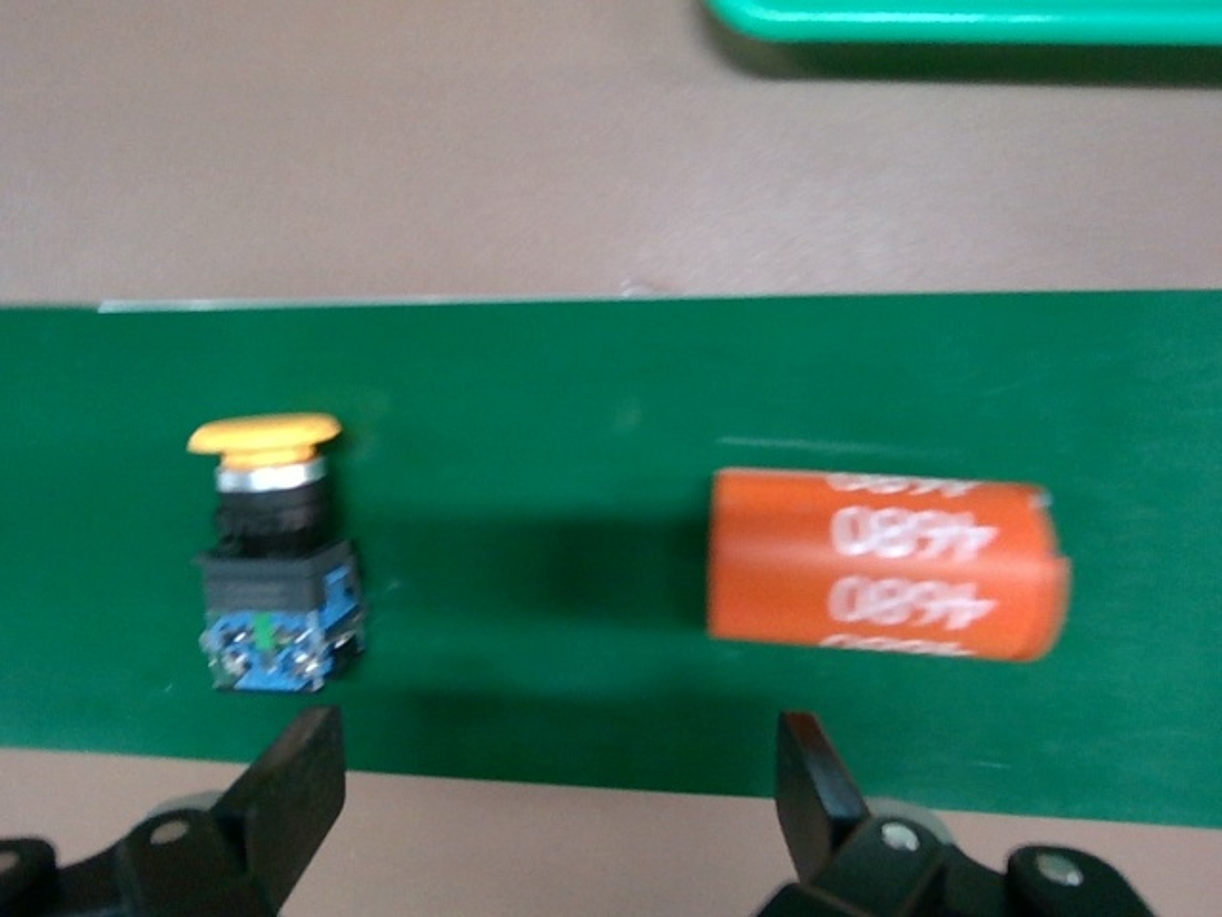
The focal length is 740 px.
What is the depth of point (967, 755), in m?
0.210
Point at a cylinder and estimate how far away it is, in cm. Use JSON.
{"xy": [883, 562], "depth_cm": 17.8}
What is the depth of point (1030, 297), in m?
0.198
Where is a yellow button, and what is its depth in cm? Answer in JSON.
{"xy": [279, 554], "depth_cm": 21.3}
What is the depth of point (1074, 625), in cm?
20.4
